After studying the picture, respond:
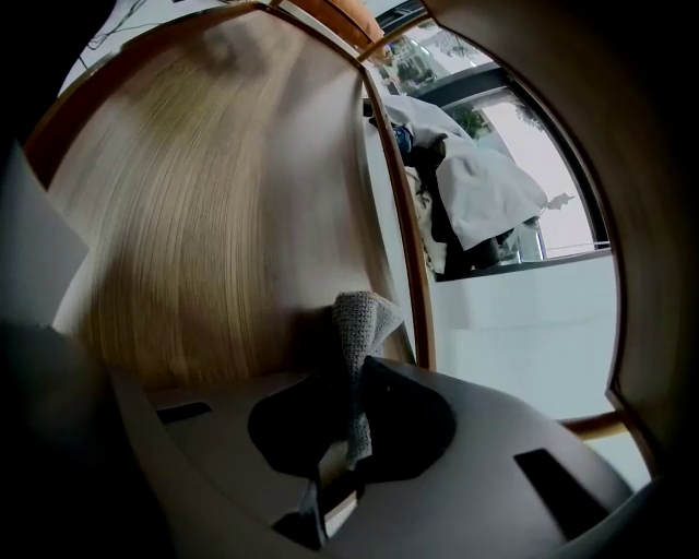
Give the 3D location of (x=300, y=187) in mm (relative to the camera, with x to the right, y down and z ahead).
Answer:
(-42, -69, 114)

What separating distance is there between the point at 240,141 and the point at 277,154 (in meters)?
0.03

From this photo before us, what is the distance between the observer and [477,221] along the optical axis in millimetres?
247

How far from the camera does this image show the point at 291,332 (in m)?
0.10

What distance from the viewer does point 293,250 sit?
3.96 inches

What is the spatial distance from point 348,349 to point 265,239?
0.08 meters

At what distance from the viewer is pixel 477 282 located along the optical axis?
256 mm

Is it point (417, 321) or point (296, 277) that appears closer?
point (296, 277)

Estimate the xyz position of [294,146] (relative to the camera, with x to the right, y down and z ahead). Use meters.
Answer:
(-0.051, -0.110, 0.112)

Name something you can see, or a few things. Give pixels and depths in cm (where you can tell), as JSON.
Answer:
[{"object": "grey knitted cloth", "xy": [360, 324], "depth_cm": 10.1}, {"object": "wooden shelf board", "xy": [209, 219]}]

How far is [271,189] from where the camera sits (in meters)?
0.09

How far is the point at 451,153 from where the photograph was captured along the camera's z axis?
278 mm

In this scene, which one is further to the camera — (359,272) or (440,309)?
(440,309)

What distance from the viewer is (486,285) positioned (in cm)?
24.5

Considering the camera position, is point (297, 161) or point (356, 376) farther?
point (297, 161)

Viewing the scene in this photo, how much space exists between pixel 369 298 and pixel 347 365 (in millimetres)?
44

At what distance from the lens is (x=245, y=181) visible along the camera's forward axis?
7.9 centimetres

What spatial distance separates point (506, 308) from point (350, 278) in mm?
278
